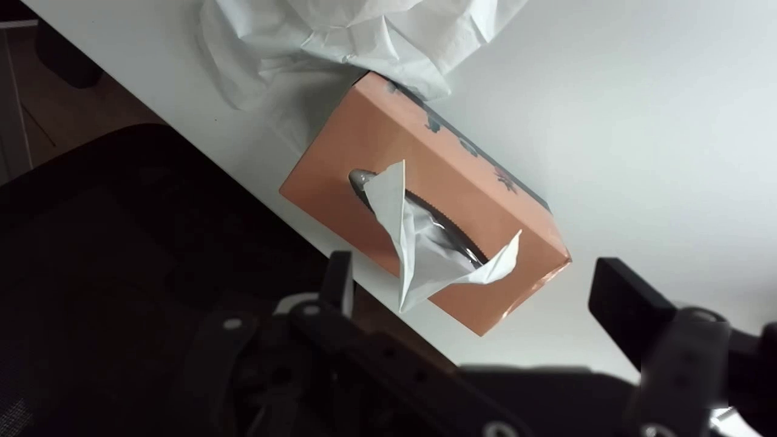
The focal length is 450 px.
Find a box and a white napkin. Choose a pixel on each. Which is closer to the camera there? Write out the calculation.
Box: at (381, 131), depth ≈ 34.8 cm
White napkin: at (405, 38), depth ≈ 42.2 cm
Comparison: 34.8 < 42.2
Closer: box
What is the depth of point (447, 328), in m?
0.585
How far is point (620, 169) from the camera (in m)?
0.462
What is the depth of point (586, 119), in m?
0.444
